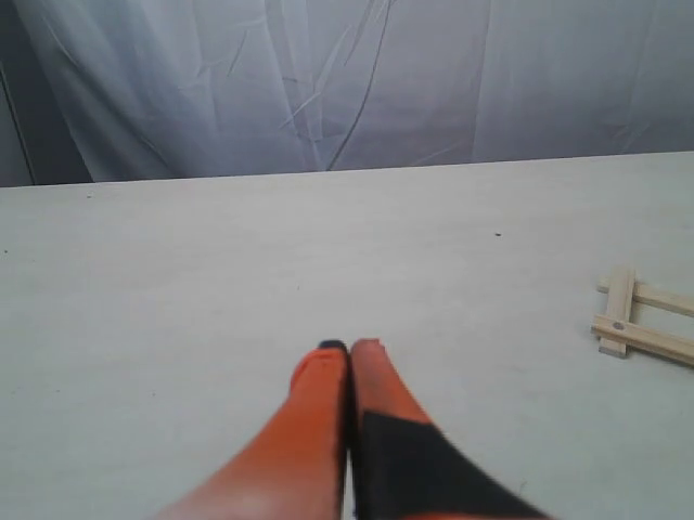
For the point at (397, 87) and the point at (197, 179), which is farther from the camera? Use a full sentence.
As for the point at (397, 87) and the point at (197, 179), the farther away is the point at (397, 87).
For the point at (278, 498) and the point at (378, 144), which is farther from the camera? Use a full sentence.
As for the point at (278, 498) and the point at (378, 144), the farther away is the point at (378, 144).
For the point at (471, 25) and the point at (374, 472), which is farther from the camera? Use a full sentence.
As for the point at (471, 25) and the point at (374, 472), the farther away is the point at (471, 25).
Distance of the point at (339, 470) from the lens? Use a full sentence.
The range from the camera to the point at (339, 470) is 3.0in.
